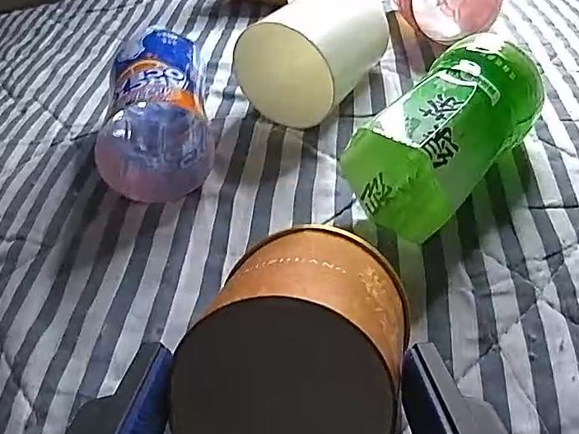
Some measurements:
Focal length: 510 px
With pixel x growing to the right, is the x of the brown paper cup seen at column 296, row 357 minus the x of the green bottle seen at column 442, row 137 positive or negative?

negative

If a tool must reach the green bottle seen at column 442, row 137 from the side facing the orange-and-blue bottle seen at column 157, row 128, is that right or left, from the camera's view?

left

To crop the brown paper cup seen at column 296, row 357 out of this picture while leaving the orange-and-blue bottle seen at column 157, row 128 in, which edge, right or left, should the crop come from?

right

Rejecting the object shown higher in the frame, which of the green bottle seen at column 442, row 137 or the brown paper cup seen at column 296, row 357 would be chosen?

the brown paper cup

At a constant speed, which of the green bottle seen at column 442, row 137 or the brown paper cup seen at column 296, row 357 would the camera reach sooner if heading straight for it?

the brown paper cup

